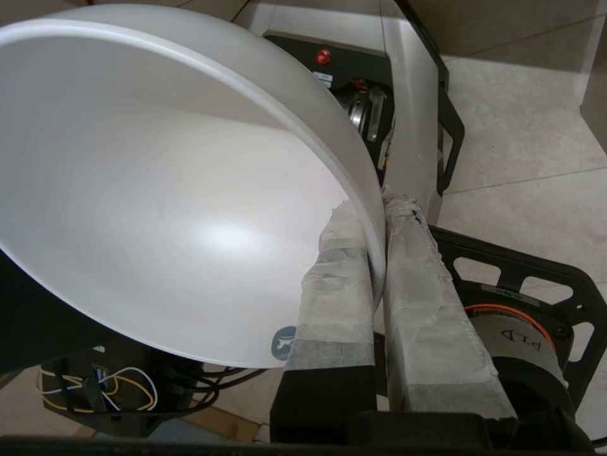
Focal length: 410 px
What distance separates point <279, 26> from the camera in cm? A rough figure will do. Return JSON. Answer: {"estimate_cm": 79}
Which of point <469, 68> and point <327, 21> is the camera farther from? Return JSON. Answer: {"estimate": "point <469, 68>"}
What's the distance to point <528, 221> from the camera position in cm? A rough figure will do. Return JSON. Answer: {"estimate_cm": 104}
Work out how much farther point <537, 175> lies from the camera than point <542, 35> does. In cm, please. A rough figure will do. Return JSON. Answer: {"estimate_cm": 15}
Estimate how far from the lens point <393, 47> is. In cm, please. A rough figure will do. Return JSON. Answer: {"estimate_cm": 74}
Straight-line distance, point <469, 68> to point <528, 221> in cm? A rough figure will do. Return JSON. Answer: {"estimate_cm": 44}
